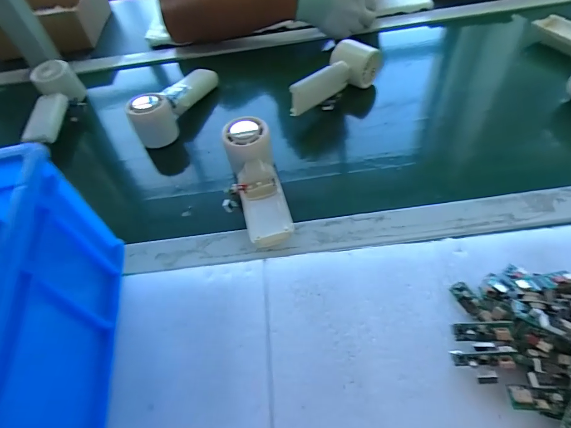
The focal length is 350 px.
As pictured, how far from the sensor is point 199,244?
365 mm

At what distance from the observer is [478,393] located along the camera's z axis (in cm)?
23.1

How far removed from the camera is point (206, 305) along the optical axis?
0.950 feet

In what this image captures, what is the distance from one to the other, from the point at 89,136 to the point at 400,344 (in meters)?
0.603

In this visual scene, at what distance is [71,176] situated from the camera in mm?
549

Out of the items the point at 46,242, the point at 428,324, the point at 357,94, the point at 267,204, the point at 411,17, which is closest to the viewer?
the point at 46,242

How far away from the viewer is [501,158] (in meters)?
0.661

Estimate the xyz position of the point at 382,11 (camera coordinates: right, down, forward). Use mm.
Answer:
(179, -373, 638)

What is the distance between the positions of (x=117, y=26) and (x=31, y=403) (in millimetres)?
842

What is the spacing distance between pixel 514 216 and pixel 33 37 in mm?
745

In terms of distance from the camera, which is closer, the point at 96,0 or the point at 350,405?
the point at 350,405

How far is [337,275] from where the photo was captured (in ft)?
0.947

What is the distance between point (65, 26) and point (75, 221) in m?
0.757

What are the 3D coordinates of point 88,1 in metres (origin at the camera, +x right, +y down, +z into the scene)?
(-0.394, -0.426, 0.692)

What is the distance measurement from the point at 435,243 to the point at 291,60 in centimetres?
76.7

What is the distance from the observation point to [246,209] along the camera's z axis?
0.363m

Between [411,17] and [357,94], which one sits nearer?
[357,94]

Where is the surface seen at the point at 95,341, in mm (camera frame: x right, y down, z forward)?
(-143, 96, 261)

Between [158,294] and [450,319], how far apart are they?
239mm

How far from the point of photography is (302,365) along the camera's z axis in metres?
0.252

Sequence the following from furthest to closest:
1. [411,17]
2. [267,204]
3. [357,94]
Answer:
[411,17] → [357,94] → [267,204]

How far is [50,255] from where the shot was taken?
0.749ft

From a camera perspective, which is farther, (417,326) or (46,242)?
(417,326)
